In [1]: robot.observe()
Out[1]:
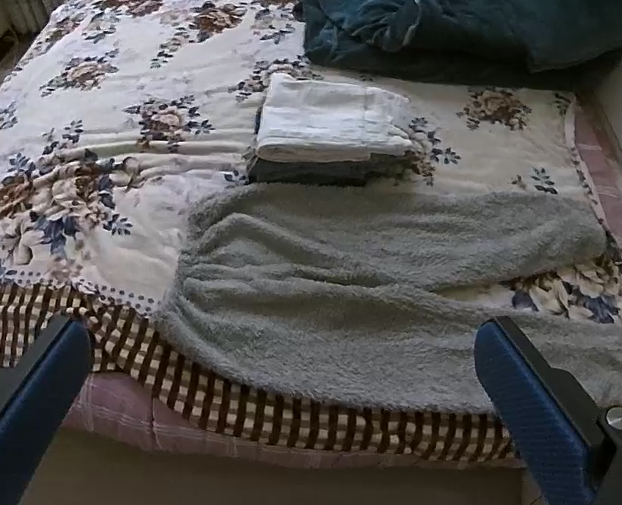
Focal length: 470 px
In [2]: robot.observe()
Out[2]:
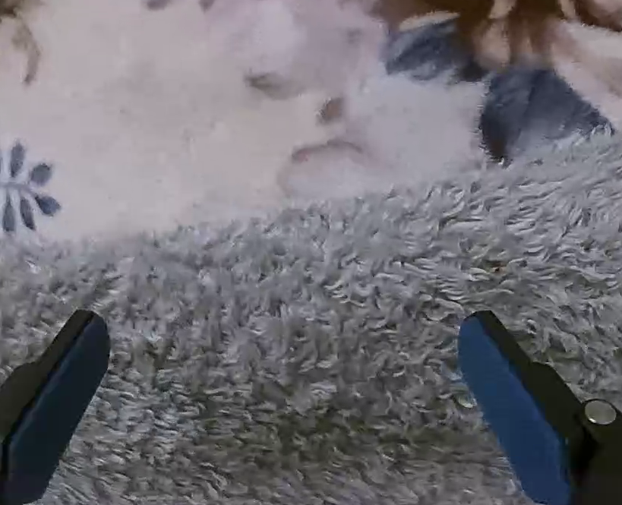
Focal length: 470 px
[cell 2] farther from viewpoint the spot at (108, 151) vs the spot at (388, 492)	spot at (108, 151)
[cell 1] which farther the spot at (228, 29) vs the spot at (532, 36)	spot at (228, 29)
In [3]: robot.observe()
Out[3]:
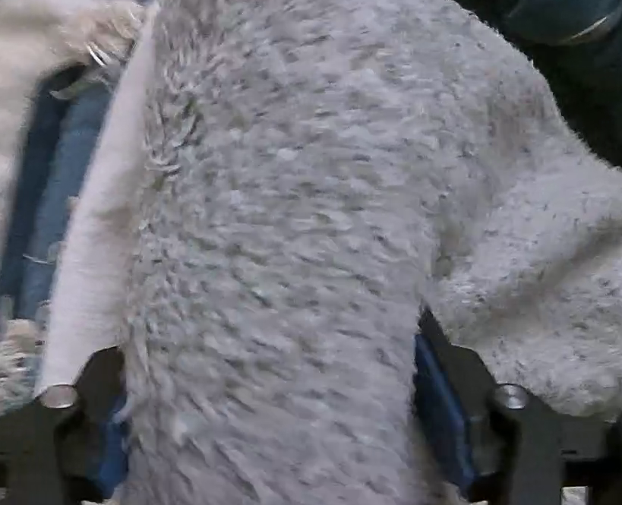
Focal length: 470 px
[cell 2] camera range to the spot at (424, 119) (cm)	17.3
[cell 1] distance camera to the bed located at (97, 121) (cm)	105.2
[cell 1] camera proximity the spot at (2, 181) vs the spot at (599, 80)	spot at (2, 181)
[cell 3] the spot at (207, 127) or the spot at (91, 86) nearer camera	spot at (207, 127)
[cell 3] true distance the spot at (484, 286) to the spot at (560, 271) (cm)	5.3
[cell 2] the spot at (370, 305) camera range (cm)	15.0
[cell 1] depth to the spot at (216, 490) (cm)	105.7
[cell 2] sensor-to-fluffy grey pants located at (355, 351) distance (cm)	15.1
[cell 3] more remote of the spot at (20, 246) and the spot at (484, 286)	spot at (20, 246)
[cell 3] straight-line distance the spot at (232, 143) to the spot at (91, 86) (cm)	18.7
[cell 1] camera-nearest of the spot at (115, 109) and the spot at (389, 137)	spot at (389, 137)
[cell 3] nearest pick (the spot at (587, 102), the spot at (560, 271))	spot at (560, 271)
